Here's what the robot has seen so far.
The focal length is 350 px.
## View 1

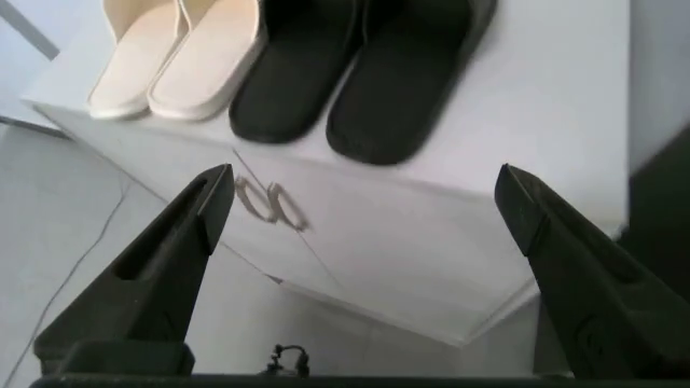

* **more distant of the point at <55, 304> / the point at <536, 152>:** the point at <55, 304>
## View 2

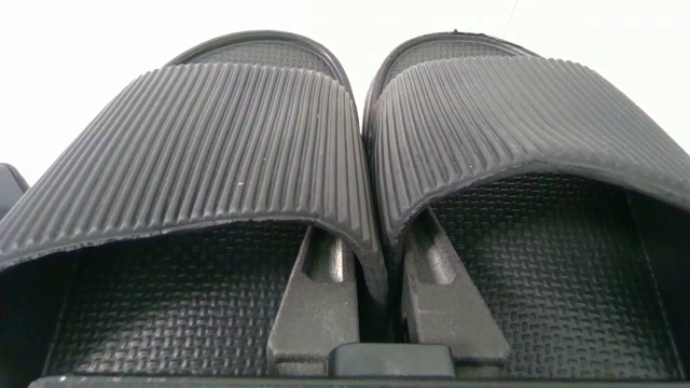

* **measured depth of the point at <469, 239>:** 105 mm
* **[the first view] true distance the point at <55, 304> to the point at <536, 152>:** 1313 mm
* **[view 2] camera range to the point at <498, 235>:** 107 mm
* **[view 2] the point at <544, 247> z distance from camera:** 109 mm
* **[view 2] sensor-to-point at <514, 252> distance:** 110 mm
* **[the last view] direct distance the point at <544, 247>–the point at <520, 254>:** 8 mm
